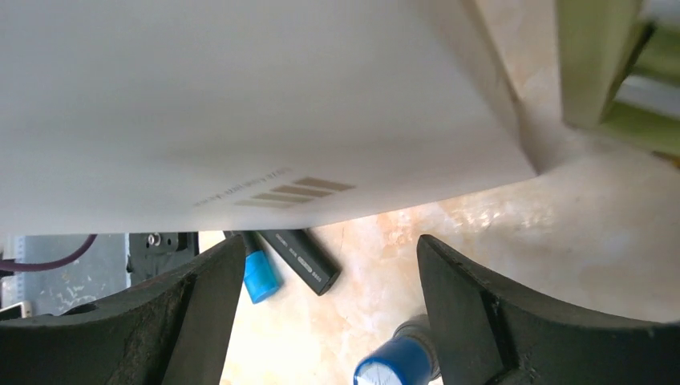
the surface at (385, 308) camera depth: 22.0cm.
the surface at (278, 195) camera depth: 13.5cm.
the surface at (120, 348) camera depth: 6.3cm.
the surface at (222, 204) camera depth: 13.4cm.
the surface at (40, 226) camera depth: 12.3cm.
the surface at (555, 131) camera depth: 17.2cm.
